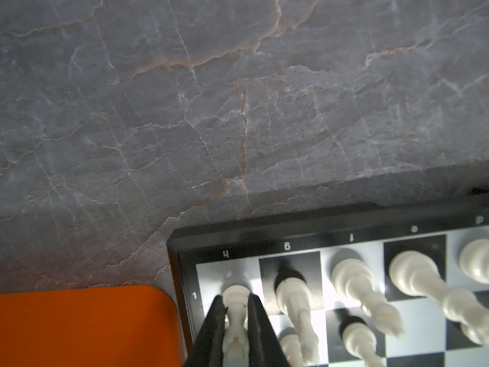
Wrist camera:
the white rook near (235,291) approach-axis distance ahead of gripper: 1 cm
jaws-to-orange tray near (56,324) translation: left 9 cm; down 1 cm; forward 0 cm
